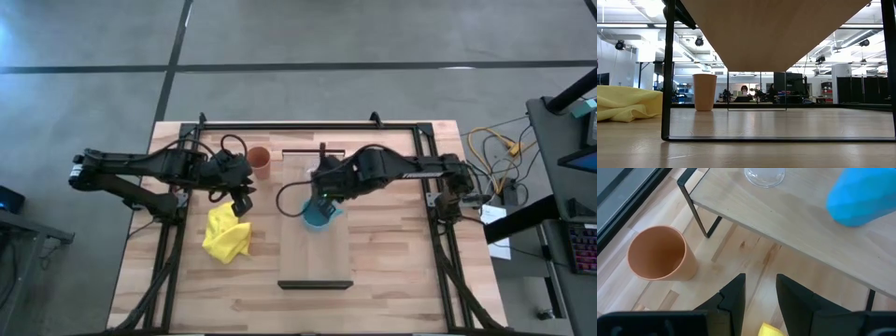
**L/R offset to the cup at (x=660, y=254) from the tips? Answer in a sentence.**
The left/right gap between the gripper fingers and the cup at (x=660, y=254) measures 179 millimetres left.

**How far must the end effector move forward until its tips are level with the cup at (x=660, y=254)? Answer in a sentence.**
Counting only the direction the gripper points, the cup at (x=660, y=254) is ahead of the jaw tips by 174 millimetres.

